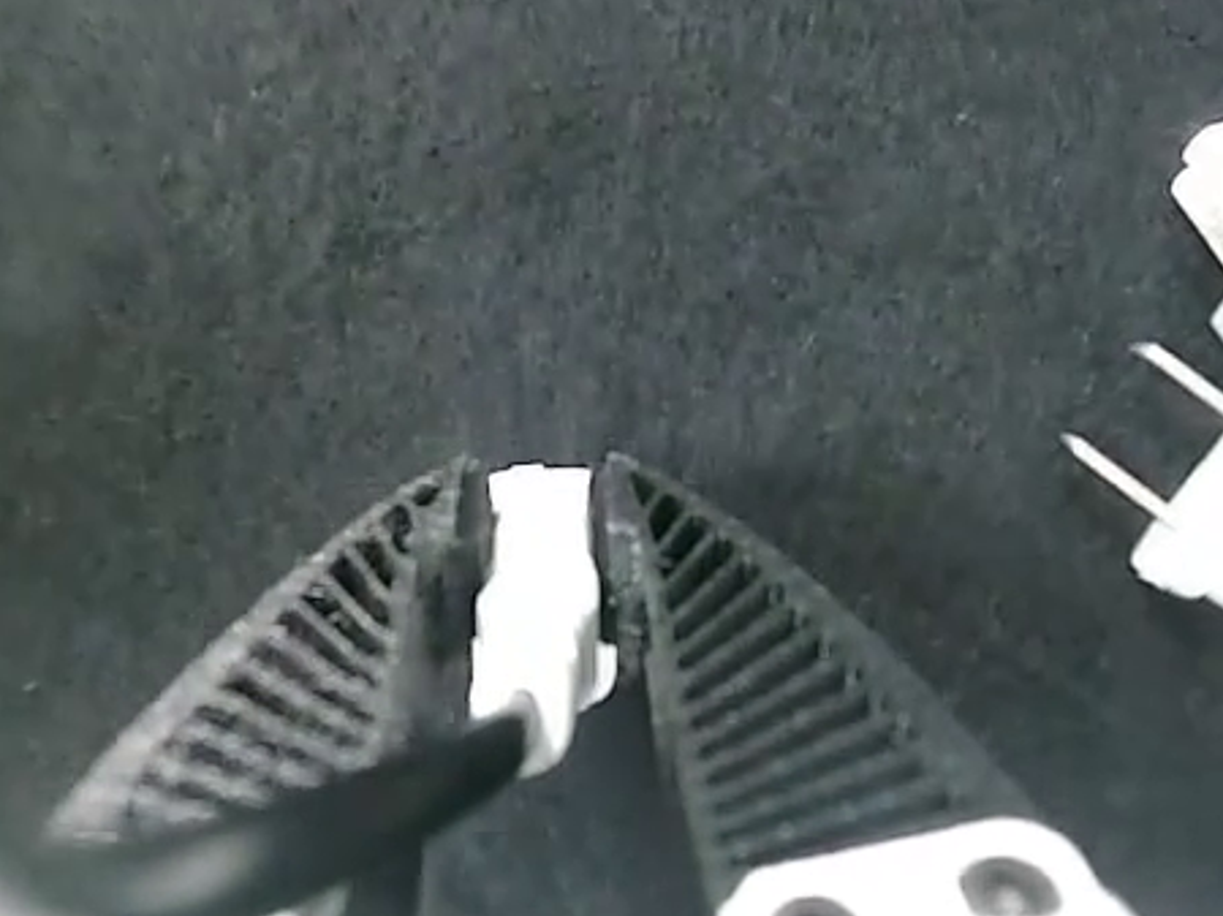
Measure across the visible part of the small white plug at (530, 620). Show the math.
True span ≈ 1.2 cm
Opposite edges: (478, 617), (600, 624)
Span in pixels = sqrt((600 - 478)^2 + (624 - 617)^2) = 122 px
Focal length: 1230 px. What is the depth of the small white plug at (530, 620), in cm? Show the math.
Depth = focal length * true span / span in pixels = 1230 * 1.2 / 122 = 12.1 cm
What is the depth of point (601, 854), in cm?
13.4
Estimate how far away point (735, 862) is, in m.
0.082
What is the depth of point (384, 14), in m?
0.152
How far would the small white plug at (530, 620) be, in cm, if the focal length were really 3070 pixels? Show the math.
Depth = focal length * true span / span in pixels = 3070 * 1.2 / 122 = 30.2 cm
